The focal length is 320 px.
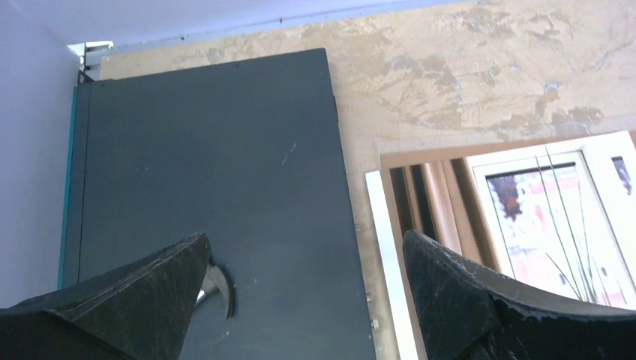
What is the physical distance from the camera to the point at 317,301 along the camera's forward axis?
0.950 ft

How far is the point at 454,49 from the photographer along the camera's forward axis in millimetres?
402

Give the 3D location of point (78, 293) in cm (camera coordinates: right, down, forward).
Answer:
(-5.9, 2.6, 7.6)

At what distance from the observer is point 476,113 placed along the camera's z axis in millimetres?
378

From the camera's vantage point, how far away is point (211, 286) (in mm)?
286

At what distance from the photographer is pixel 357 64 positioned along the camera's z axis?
0.40 meters

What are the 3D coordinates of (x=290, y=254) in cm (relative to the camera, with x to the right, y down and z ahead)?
(-3.0, 6.7, 30.2)

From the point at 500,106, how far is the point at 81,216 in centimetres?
47.4

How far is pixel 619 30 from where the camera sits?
399 mm

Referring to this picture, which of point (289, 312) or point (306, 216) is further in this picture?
point (306, 216)

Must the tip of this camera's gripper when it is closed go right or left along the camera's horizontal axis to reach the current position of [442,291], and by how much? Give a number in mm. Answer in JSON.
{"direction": "right", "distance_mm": 46}

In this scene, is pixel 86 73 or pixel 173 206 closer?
pixel 173 206

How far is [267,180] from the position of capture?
0.32 meters

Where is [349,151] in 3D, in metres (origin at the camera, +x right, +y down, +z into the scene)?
(0.031, -0.036, 0.371)

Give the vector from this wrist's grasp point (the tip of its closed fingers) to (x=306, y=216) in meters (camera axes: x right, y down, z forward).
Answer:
(-0.008, 0.007, 0.162)

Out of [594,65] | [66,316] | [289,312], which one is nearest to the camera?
[66,316]

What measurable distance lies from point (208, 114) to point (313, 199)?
0.483 feet

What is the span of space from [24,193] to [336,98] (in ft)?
1.15

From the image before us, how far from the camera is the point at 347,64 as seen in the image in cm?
40.2

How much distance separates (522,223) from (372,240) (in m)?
0.16

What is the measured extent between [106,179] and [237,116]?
5.87 inches

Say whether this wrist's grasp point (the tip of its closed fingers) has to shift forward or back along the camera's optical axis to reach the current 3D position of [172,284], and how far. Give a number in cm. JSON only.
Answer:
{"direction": "back", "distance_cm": 3.9}

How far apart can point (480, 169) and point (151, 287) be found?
13.67 inches

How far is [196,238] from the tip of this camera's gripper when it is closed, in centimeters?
4.7

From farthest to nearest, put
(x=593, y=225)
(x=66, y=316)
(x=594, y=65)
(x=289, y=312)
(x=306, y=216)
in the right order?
(x=594, y=65) > (x=593, y=225) > (x=306, y=216) > (x=289, y=312) > (x=66, y=316)

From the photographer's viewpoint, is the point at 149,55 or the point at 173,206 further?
the point at 149,55

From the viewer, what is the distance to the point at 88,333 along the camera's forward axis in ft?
0.23
